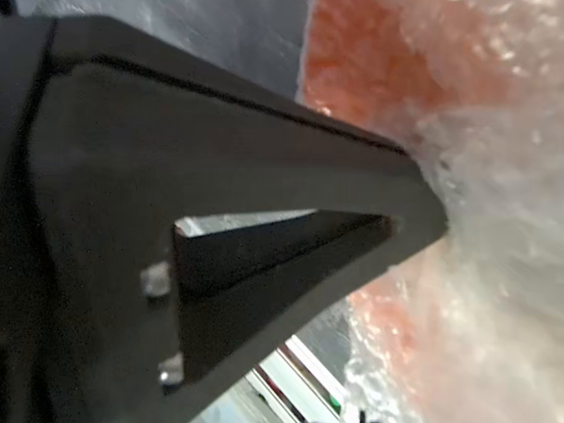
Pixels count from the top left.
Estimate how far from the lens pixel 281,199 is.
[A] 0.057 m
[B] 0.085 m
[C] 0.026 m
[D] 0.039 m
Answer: [B]
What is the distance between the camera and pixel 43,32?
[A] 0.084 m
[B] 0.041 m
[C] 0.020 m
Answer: [A]
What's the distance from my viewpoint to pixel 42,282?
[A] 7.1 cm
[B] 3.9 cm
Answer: [A]
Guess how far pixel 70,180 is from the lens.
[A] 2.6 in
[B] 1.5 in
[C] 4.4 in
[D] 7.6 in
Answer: [A]
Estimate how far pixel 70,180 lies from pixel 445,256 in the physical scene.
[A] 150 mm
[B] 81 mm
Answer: [B]
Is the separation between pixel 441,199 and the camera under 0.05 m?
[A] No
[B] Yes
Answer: [A]
